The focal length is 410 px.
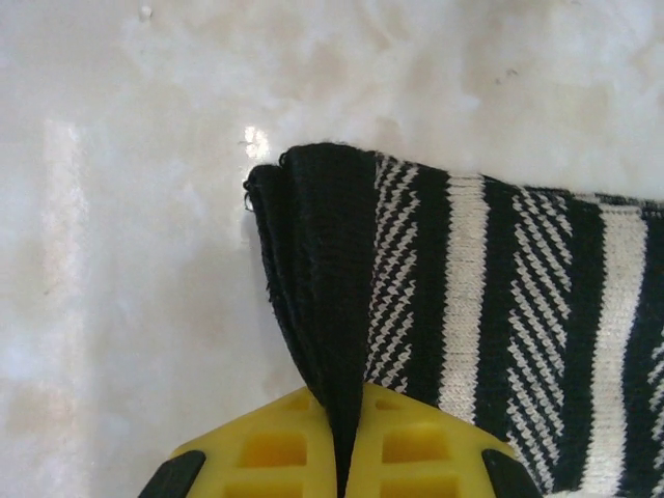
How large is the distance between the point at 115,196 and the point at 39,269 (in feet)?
0.079

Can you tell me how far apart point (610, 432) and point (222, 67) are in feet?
0.500

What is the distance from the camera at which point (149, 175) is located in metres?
0.102

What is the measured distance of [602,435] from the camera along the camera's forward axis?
12.0 centimetres

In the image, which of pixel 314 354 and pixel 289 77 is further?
pixel 289 77

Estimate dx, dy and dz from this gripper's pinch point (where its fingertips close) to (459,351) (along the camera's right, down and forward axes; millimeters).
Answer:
(35, -8, 20)

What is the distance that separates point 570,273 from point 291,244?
0.088 m

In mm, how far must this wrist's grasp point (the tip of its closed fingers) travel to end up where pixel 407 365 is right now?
26

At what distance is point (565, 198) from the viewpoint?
0.124 meters

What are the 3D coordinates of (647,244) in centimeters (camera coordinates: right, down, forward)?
(9.8, -0.3, 12.6)

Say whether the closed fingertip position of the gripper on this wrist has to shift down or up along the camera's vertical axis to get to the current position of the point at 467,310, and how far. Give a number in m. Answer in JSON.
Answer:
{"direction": "up", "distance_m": 0.019}

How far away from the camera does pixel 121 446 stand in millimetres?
96

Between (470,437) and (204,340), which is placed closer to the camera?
(470,437)

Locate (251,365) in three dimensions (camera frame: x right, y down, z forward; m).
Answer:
(-0.020, 0.028, 0.103)

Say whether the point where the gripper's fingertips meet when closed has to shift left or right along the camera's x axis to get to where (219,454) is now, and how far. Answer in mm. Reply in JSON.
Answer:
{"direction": "left", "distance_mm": 18}

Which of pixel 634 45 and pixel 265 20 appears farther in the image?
pixel 634 45

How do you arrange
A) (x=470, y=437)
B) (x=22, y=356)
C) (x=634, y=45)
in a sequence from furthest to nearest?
1. (x=634, y=45)
2. (x=22, y=356)
3. (x=470, y=437)

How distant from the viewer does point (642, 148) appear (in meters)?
0.133

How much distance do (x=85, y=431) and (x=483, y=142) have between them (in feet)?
0.427

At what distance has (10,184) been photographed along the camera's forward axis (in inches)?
3.77

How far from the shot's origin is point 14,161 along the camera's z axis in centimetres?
9.6

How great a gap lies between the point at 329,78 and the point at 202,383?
0.088 metres

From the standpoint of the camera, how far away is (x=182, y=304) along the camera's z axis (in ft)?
0.332

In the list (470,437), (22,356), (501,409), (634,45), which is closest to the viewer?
(470,437)

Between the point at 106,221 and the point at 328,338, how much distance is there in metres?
0.064

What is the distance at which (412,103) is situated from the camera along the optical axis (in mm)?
118

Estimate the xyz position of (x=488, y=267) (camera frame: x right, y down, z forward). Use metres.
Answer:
(0.045, 0.004, 0.117)
